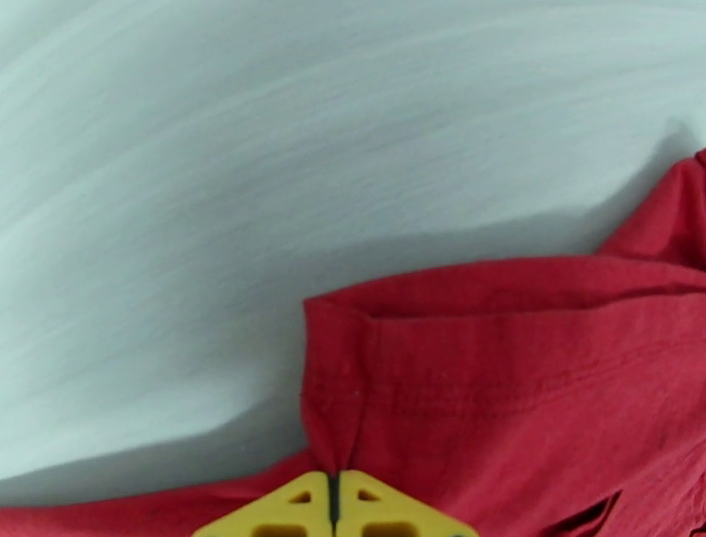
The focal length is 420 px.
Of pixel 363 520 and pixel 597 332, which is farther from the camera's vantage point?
pixel 597 332

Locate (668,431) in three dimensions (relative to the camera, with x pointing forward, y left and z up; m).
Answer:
(0.116, -0.127, -0.062)

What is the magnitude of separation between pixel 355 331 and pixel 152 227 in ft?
0.195

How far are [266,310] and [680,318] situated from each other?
5.50 inches

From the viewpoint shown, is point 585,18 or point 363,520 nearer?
point 363,520

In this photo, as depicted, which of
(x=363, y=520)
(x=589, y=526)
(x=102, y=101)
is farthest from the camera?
(x=589, y=526)

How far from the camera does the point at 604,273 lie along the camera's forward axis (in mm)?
105

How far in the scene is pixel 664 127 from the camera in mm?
116

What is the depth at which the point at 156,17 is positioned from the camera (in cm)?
9.2

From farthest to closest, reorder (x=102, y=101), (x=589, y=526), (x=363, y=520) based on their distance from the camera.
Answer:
(x=589, y=526)
(x=102, y=101)
(x=363, y=520)

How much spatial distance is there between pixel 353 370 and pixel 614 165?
10.8 cm

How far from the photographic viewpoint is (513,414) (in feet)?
0.329

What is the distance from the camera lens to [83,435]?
101 millimetres

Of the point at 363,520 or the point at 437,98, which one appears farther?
the point at 437,98

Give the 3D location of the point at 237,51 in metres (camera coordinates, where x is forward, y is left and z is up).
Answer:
(0.097, 0.030, 0.058)

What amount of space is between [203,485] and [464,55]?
14.6cm

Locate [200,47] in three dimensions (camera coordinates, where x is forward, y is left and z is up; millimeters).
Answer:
(95, 41, 61)

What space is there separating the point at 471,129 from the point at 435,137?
11 mm

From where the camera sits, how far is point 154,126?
96 millimetres

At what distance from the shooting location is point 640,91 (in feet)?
0.372

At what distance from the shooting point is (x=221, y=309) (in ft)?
0.340

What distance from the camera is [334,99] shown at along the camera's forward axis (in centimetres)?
10.1

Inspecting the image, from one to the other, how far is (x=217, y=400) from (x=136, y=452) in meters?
0.035
